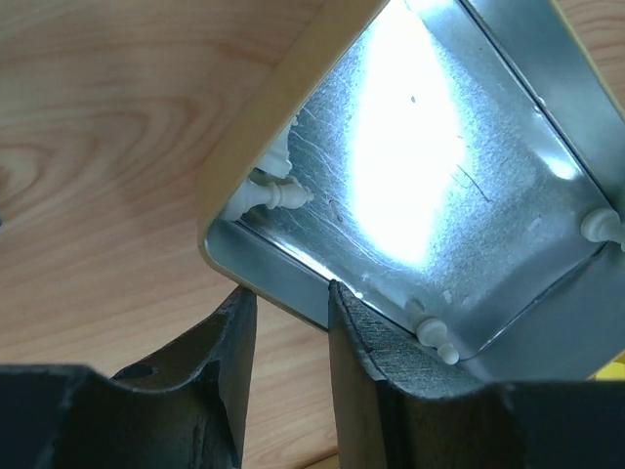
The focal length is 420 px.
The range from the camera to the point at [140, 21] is 0.132 m.
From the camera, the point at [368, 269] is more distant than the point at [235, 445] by 0.101 m.
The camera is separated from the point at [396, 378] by 0.069 m.
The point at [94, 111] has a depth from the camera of 0.141 m.
